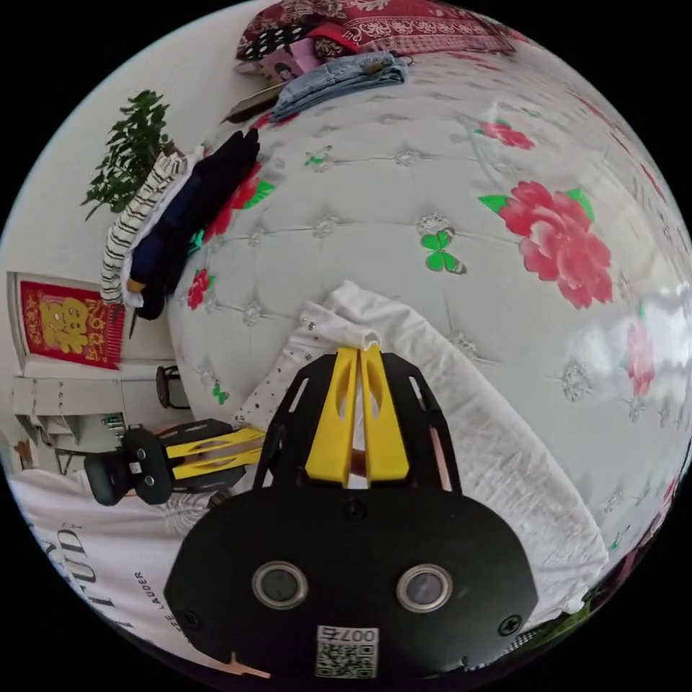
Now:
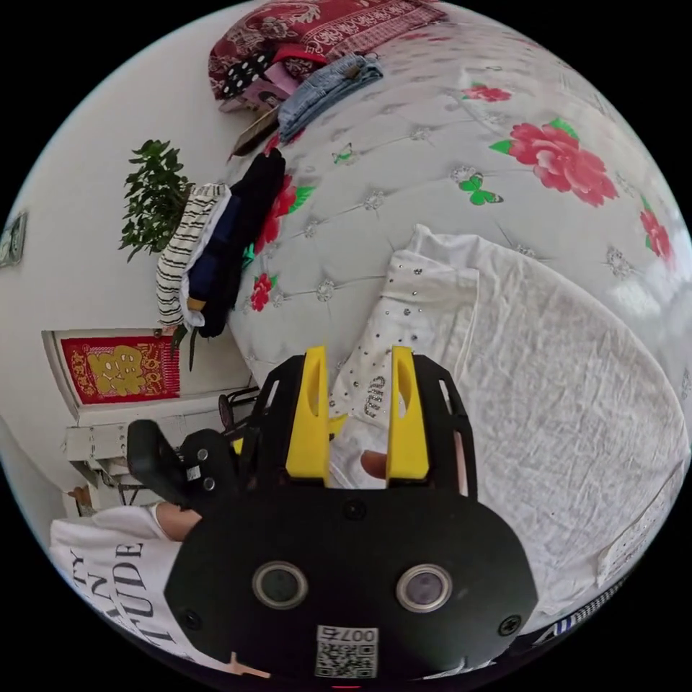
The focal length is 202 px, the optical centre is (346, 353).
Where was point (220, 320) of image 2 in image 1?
[159, 304]
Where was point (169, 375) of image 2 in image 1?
[111, 339]
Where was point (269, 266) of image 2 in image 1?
[210, 262]
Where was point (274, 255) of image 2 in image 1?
[217, 252]
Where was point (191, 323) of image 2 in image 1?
[129, 303]
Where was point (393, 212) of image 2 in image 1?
[338, 249]
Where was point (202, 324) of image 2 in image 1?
[141, 304]
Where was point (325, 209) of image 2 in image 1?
[275, 218]
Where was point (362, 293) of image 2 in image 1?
[282, 333]
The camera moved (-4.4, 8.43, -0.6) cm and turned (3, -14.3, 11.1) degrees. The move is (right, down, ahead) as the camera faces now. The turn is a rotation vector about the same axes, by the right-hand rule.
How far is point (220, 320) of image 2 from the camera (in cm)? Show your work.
Same point in image 1: (159, 304)
Lens distortion: too large to triangulate
Depth by eye ~ 58.3 cm
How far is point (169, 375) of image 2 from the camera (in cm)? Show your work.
Same point in image 1: (111, 339)
Lens distortion: too large to triangulate
Depth by eye ~ 170.6 cm
